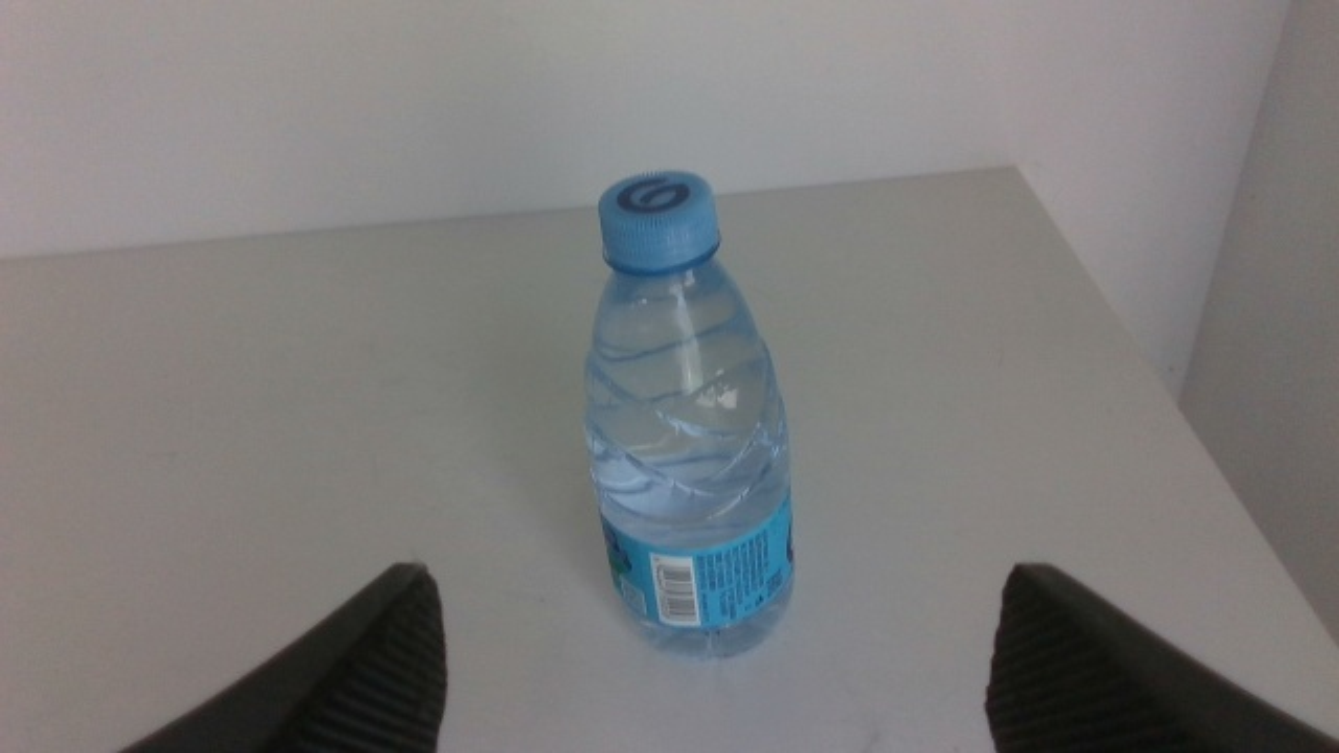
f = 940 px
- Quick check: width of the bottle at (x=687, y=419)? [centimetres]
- I'd put it at 6 cm.
